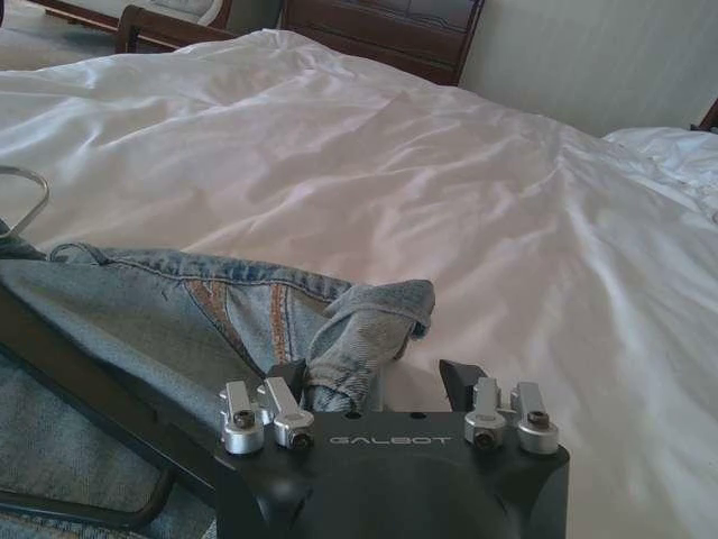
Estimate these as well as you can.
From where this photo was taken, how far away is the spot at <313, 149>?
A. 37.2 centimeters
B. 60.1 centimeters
B. 60.1 centimeters
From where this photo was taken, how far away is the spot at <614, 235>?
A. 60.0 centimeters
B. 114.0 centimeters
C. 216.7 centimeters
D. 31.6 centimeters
A. 60.0 centimeters
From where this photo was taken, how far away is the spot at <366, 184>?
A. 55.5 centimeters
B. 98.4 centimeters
A. 55.5 centimeters
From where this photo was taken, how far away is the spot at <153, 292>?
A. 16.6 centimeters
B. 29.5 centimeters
B. 29.5 centimeters
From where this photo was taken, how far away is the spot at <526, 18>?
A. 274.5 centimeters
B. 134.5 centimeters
A. 274.5 centimeters
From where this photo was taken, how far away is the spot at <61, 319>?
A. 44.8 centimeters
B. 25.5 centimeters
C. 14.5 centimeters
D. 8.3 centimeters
B. 25.5 centimeters
